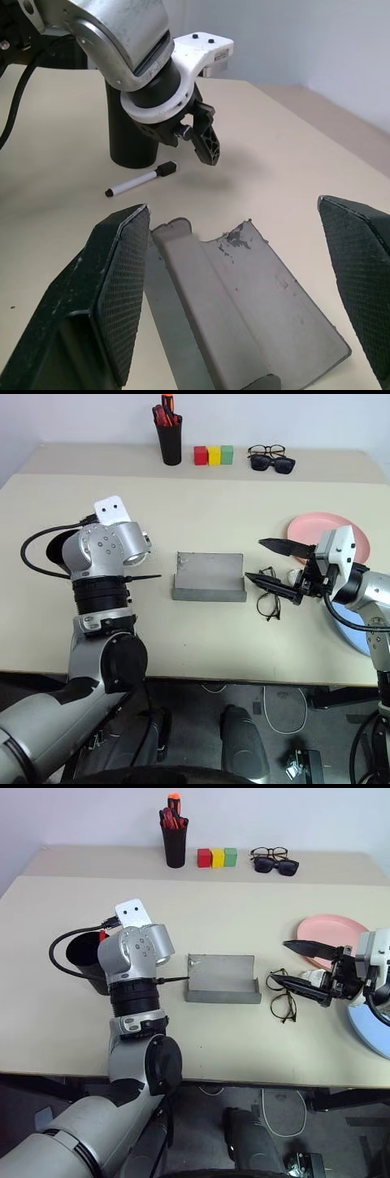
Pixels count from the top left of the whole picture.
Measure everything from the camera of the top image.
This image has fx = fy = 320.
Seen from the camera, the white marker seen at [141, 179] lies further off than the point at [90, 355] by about 32 cm.
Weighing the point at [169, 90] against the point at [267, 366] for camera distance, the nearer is the point at [267, 366].
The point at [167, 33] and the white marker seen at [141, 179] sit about 18 cm from each other.
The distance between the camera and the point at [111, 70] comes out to 23 cm.
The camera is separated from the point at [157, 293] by 25 cm.
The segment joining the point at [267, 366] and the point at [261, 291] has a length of 7 cm.
